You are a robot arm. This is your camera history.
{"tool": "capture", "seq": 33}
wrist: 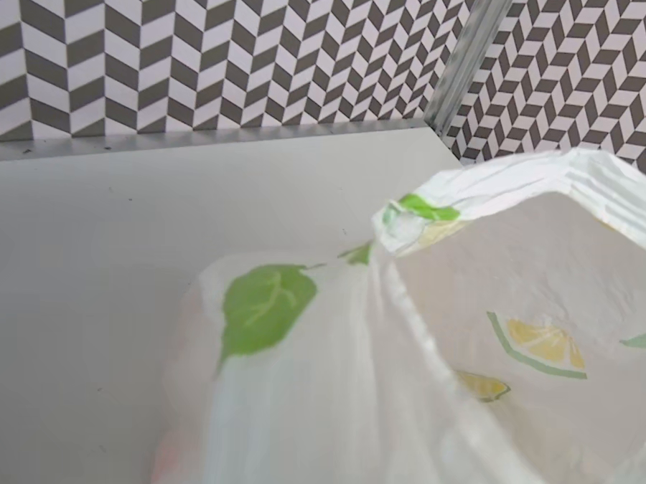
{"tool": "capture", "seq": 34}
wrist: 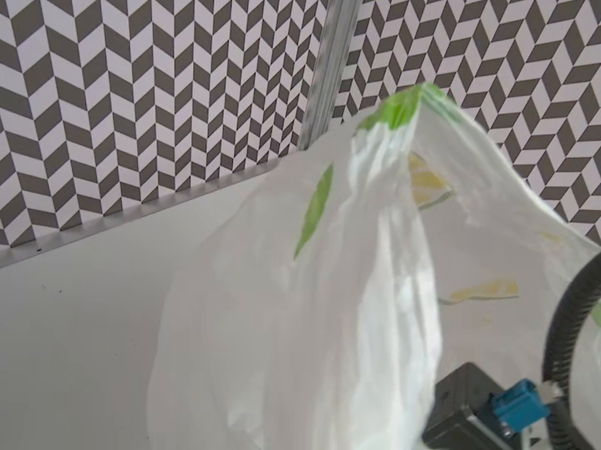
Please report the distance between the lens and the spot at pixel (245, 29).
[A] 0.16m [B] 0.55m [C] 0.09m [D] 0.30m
B
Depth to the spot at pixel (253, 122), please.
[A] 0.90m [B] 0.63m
B
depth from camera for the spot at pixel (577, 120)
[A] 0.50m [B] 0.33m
A
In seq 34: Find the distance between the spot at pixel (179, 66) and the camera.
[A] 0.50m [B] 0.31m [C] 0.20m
A
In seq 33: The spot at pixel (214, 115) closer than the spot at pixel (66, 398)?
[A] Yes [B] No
B
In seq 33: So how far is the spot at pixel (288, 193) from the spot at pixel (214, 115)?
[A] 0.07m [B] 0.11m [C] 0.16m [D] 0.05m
B
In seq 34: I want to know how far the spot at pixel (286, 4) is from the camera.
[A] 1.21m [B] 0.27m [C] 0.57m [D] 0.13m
C
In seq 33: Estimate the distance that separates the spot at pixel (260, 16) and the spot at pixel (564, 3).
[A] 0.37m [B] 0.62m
A
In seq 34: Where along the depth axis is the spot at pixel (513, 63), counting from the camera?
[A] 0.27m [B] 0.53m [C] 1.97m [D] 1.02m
B
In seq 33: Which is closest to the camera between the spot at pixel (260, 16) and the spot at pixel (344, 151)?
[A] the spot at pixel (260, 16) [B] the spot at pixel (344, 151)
A
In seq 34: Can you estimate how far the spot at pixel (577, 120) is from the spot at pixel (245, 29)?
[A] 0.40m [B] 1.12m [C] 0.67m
A
